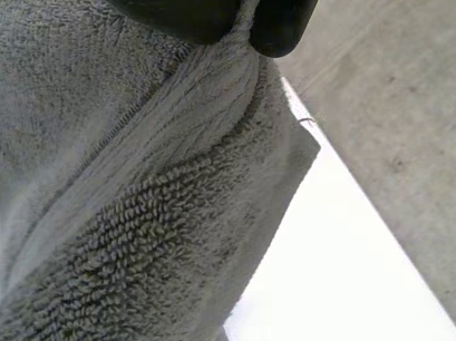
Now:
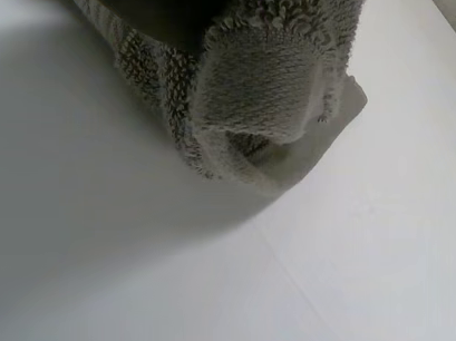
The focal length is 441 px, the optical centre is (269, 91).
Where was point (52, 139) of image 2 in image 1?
out of view
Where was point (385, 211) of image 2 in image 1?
out of view
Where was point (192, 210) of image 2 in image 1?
out of view
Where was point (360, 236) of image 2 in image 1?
out of view
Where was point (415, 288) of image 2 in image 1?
out of view
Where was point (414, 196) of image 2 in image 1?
out of view
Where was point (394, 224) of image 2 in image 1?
out of view
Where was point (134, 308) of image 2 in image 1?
out of view
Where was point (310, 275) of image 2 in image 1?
out of view
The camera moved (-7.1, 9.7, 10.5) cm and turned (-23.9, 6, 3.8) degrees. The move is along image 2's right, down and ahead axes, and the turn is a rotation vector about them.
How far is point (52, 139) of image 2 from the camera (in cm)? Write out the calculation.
Match in image 1: out of view, so can't triangulate
Depth: about 12.8 cm
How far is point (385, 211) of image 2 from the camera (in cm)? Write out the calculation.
Match in image 1: out of view, so can't triangulate
Depth: about 23.1 cm
